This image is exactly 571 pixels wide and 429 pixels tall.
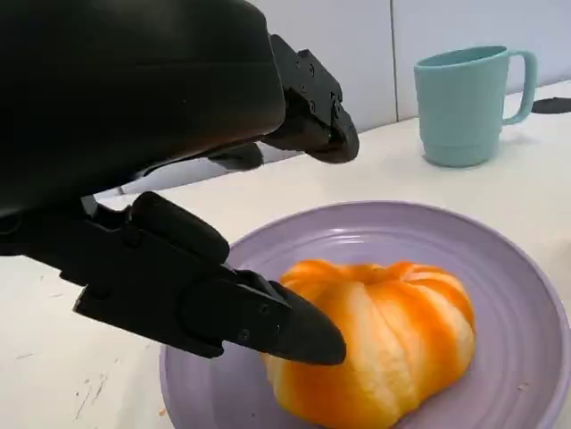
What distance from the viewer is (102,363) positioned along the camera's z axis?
226 mm

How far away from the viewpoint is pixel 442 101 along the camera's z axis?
305 mm

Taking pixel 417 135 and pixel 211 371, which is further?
pixel 417 135

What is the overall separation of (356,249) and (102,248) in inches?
7.60

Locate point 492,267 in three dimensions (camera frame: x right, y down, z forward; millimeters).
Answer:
(115, 30, 199)

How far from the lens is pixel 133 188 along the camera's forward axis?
0.47m

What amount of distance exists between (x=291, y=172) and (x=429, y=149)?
0.499 ft

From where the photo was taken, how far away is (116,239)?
0.08 meters

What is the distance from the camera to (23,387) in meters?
0.22

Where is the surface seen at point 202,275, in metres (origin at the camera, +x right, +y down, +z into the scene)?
(-0.022, 0.015, 0.090)

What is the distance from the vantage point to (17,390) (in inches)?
8.73

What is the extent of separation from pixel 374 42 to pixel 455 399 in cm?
39.0

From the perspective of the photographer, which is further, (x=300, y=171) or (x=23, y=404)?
(x=300, y=171)

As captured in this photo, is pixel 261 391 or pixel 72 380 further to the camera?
pixel 72 380

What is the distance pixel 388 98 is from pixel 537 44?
20.0cm

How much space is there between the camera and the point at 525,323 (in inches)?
6.56

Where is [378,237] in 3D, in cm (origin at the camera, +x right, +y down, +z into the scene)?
(6.3, 1.5, 25.2)

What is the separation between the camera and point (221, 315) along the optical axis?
3.66 inches

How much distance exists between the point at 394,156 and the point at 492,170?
10.0 centimetres

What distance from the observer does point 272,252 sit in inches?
10.15

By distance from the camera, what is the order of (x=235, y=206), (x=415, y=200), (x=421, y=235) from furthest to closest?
(x=235, y=206) > (x=415, y=200) > (x=421, y=235)

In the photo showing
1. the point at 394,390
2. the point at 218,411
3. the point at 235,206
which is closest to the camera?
the point at 394,390

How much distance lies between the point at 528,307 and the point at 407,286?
0.218 feet
